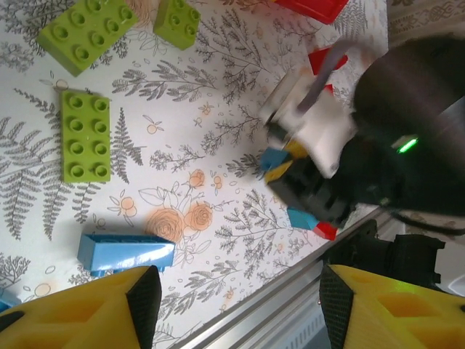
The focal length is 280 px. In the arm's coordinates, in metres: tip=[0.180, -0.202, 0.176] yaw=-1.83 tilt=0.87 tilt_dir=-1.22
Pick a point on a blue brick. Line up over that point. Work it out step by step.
Blue brick: pixel (301, 219)
Spot straight below the gripper: (86, 223)
Gap right in the image ≈ 0.253 m
Gap up in the image ≈ -0.025 m
Image right, in the arm's axes = (cos(yaw), sin(yaw)) = (cos(-1.83), sin(-1.83)) = (-0.256, -0.967)
Image up, in the arm's axes = (-sin(yaw), cos(yaw)) = (0.967, -0.256)
Move = gap right × image right + gap up × image up = 0.253 × (-0.256, -0.967) + (-0.025) × (0.967, -0.256) = (-0.089, -0.238) m
New position = tip + move = (0.180, -0.202) + (-0.089, -0.238) = (0.091, -0.440) m
Length of the move = √((-0.089)² + (-0.238)²) = 0.254 m
Lined up to begin with (within 0.02 m)? 0.254 ≥ 0.02, so no
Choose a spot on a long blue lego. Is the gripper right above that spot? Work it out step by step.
Long blue lego: pixel (104, 252)
Spot straight below the gripper: (86, 223)
Gap right in the image ≈ 0.001 m
Gap up in the image ≈ -0.017 m
Image right, in the arm's axes = (cos(yaw), sin(yaw)) = (cos(-1.83), sin(-1.83)) = (-0.256, -0.967)
Image up, in the arm's axes = (-sin(yaw), cos(yaw)) = (0.967, -0.256)
Move = gap right × image right + gap up × image up = 0.001 × (-0.256, -0.967) + (-0.017) × (0.967, -0.256) = (-0.017, 0.003) m
New position = tip + move = (0.180, -0.202) + (-0.017, 0.003) = (0.163, -0.199) m
Length of the move = √((-0.017)² + 0.003²) = 0.017 m
Lined up (within 0.02 m)? 0.017 < 0.02, so yes
